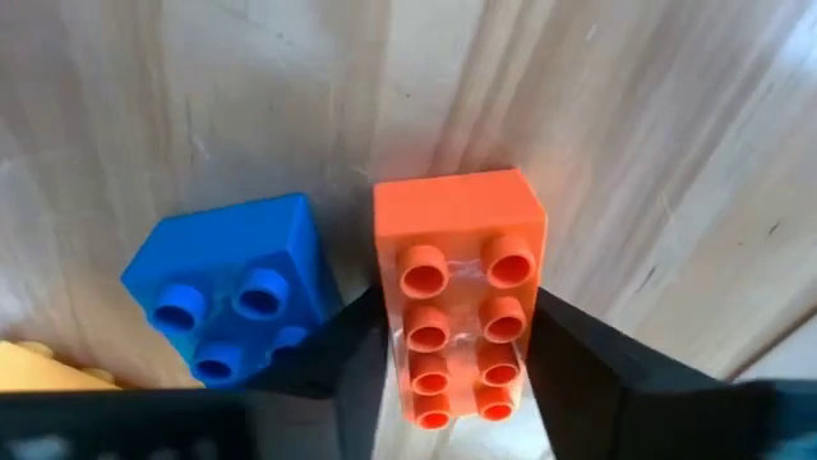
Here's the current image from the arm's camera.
Prompt: Once the picture is given a quarter turn to the left, is the block at (461, 224) positioned lower or higher than the small blue plastic brick at (227, 280)?
Response: higher

Prompt: Does the small blue plastic brick at (227, 280) appear somewhere other than left of the photo's centre?
Response: no

